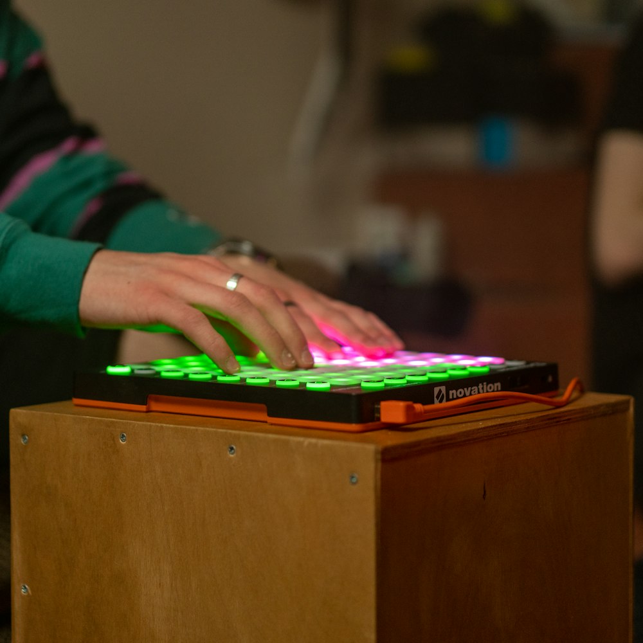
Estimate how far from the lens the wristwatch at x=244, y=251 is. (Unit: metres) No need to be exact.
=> 1.14
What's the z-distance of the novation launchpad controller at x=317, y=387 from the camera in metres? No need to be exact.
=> 0.85
